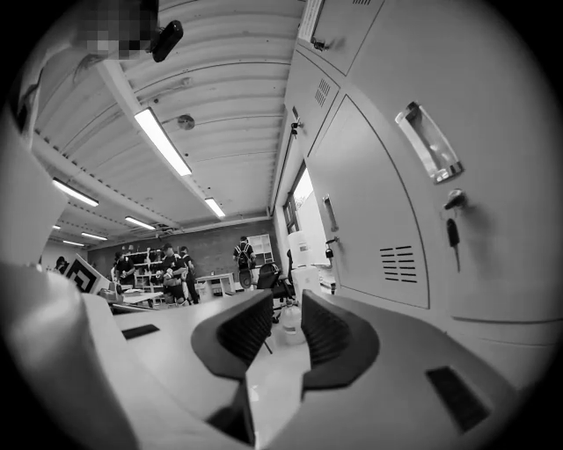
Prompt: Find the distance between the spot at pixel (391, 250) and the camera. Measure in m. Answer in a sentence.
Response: The spot at pixel (391, 250) sits 0.19 m from the camera.

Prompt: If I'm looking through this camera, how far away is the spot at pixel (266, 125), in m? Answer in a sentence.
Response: The spot at pixel (266, 125) lies at roughly 1.66 m from the camera.

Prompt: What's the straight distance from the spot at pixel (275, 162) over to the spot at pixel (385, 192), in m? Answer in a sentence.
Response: In the real scene, the spot at pixel (275, 162) and the spot at pixel (385, 192) are separated by 2.61 m, point to point.

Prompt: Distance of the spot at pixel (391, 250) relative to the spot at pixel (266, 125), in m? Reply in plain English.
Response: Straight-line distance, the spot at pixel (266, 125) to the spot at pixel (391, 250): 2.16 m.

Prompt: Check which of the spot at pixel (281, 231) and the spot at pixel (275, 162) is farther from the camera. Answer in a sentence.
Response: In terms of distance to the camera, between the spot at pixel (281, 231) and the spot at pixel (275, 162) the larger belongs to the spot at pixel (281, 231).

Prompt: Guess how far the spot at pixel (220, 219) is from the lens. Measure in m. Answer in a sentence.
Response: Along the camera's viewing axis, the spot at pixel (220, 219) is 4.37 m out.

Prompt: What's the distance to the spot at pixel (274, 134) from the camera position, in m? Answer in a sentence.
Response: The camera sees the spot at pixel (274, 134) at a depth of 1.87 m.

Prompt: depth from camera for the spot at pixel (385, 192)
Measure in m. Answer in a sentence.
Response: The image puts the spot at pixel (385, 192) at a depth of 0.18 m.

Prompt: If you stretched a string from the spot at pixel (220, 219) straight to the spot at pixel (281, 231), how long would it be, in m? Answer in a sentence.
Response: As the crow flies, the spot at pixel (220, 219) to the spot at pixel (281, 231) is 2.21 m.

